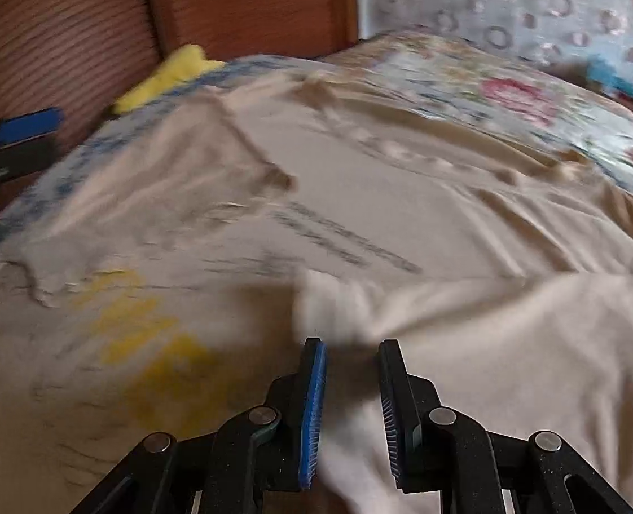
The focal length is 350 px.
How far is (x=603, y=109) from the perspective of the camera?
79.9cm

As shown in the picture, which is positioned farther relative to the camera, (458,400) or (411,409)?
(458,400)

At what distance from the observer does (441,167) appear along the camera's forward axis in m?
0.19

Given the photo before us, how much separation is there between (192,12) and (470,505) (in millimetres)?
957

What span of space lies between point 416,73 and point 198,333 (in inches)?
40.40

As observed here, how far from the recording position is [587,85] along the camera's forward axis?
120.9 cm

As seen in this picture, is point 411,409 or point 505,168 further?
point 505,168

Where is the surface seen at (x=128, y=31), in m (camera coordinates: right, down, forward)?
(-0.443, -0.508, 0.595)

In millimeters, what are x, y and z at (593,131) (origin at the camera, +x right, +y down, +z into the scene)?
(747, -354, 698)

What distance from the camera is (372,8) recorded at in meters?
1.77

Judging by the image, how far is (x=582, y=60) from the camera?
120.6 cm

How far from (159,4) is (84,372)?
2.708 feet

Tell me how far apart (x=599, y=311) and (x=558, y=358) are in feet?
0.12

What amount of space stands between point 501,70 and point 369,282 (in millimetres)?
1214

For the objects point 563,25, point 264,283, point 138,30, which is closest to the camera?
point 264,283

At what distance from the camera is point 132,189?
0.20 meters

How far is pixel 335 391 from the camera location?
11.0 centimetres

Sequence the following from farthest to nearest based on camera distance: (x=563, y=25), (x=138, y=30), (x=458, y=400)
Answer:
(x=563, y=25) > (x=138, y=30) > (x=458, y=400)

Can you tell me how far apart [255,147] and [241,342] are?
0.444ft

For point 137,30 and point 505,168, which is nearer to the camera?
point 505,168

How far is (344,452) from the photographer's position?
0.10 meters

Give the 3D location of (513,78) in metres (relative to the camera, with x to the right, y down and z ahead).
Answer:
(0.632, -0.598, 0.919)

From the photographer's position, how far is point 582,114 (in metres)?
0.77
